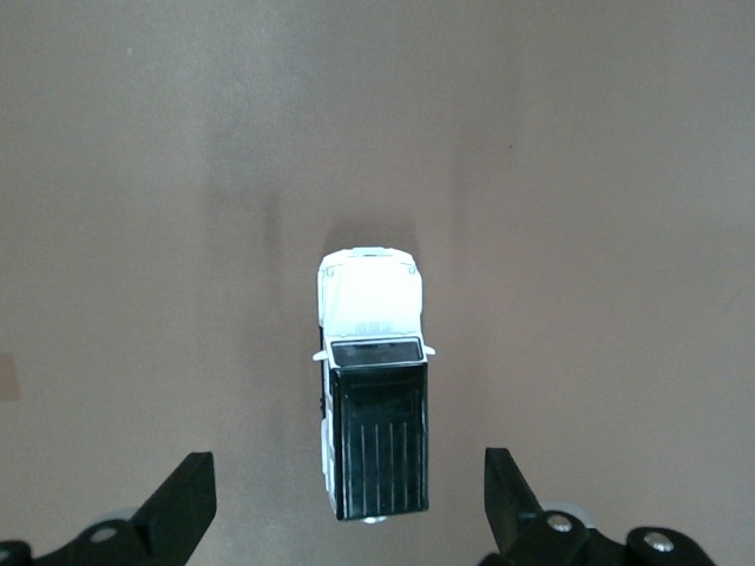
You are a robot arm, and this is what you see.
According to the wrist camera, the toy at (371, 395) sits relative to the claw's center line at 1.3 cm up.
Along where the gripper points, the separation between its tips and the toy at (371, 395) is 3.4 cm.
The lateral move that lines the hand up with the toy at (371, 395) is 0.6 cm right.
